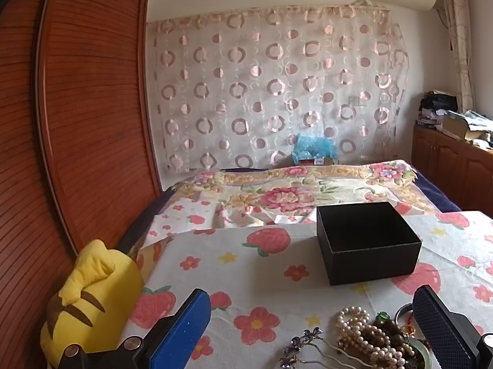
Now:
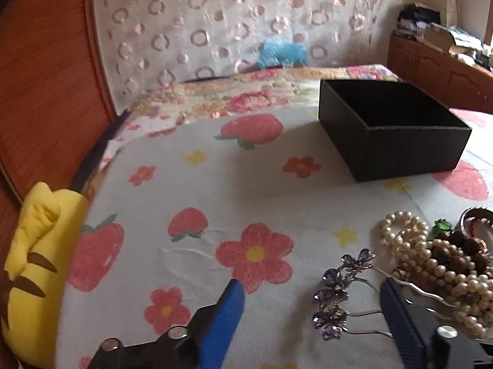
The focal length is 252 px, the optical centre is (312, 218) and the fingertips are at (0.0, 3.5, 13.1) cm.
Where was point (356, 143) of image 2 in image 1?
[328, 261]
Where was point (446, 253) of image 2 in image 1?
[372, 334]
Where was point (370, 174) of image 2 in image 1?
[340, 280]
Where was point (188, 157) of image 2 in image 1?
[222, 256]
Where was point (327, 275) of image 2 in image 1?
[294, 340]
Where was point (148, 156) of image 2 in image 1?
[194, 249]
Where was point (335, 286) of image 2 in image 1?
[295, 346]
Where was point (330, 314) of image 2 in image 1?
[288, 359]
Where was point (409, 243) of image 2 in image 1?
[350, 327]
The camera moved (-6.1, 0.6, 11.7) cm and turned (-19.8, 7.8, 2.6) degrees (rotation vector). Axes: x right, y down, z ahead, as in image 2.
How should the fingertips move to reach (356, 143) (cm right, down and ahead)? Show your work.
Same point in image 1: (328, 261)
Lens distortion: small
Without the rotation = (328, 261) rotated by (19.8, -7.8, -2.6) degrees = (293, 173)
Parallax in x = 293 - 356 = -63 px
Pixels from centre = 293 - 312 = -19 px
Depth = (focal length * move right - pixels from centre * move ahead) / parallax = (252 * (-6.1) - (-19) * 11.7) / (-63) = (-1537.2 - (-222.3)) / (-63) = -1314.9 / (-63) = 20.9 cm
Right of the camera ≈ 3.8 cm
Down from the camera ≈ -6.6 cm
From the fingertips = (right, down, depth) - fingertips = (3.8, -6.6, 20.9) - (0.0, 3.5, 13.1) = (3.8, -10.1, 7.8) cm
If I closed now, would that point be between the fingertips? no
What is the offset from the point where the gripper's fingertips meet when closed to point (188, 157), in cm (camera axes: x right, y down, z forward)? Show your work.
Same point in image 1: (222, 256)
Lens distortion: too large to triangulate
Estimated depth ≈ 24.7 cm
Right of the camera ≈ -13.7 cm
Down from the camera ≈ -6.8 cm
From the fingertips = (right, down, depth) - fingertips = (-13.7, -6.8, 24.7) - (0.0, 3.5, 13.1) = (-13.7, -10.3, 11.6) cm
If I closed now, would that point be between the fingertips? no
